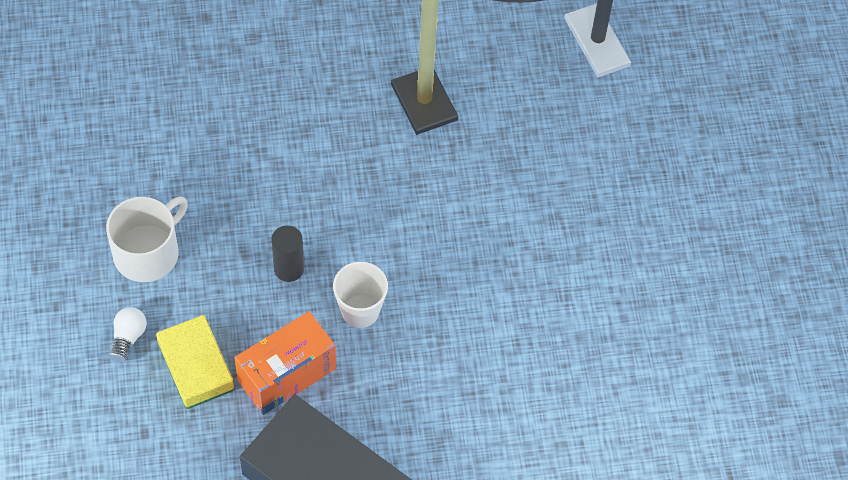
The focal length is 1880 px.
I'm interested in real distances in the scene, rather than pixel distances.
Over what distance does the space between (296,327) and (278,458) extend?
0.592ft

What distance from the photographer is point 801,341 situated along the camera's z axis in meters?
2.568

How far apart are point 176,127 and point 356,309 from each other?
42.4cm

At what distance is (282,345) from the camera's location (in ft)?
8.056

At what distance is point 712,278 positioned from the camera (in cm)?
260.9

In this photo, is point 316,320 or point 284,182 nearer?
point 316,320

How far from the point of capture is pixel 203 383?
97.34 inches

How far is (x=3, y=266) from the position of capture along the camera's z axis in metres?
2.584

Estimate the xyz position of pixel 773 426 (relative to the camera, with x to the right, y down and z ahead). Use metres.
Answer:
(0.465, 0.248, 2.506)

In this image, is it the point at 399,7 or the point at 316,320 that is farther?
the point at 399,7

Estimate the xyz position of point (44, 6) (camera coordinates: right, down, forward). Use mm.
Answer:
(-562, -346, 2791)

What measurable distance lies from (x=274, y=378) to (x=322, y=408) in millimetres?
98

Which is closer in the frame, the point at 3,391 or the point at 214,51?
the point at 3,391

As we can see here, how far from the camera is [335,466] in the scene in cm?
239.0

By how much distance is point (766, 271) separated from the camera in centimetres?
261.7

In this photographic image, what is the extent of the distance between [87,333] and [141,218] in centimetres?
17.8

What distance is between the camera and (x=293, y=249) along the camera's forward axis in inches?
98.99
